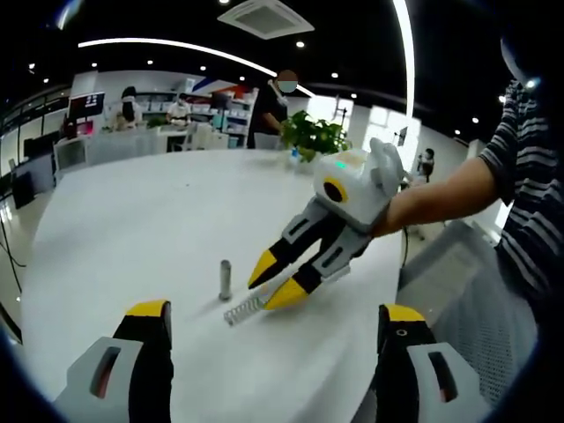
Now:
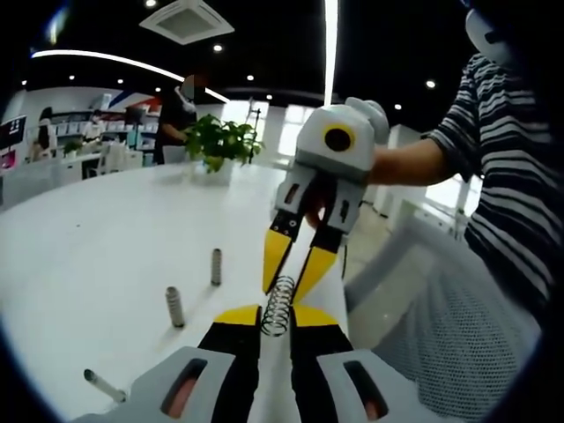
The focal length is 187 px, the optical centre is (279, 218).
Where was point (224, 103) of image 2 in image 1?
[309, 97]
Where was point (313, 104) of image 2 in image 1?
[396, 107]
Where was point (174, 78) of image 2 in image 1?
[259, 70]
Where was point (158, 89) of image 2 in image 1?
[242, 78]
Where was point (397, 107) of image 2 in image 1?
[475, 120]
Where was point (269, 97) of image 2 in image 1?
[353, 96]
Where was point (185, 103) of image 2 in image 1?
[279, 97]
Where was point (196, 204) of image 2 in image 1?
[291, 186]
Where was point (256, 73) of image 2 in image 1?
[340, 71]
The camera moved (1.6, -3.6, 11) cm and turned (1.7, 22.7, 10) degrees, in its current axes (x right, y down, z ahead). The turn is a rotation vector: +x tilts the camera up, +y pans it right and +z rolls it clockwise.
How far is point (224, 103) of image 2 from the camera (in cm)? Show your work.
Match in image 1: (309, 97)
Lens distortion: too large to triangulate
Depth ≈ 455.7 cm
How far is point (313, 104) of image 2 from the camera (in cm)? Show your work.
Match in image 1: (396, 107)
Lens distortion: too large to triangulate
Depth ≈ 422.6 cm
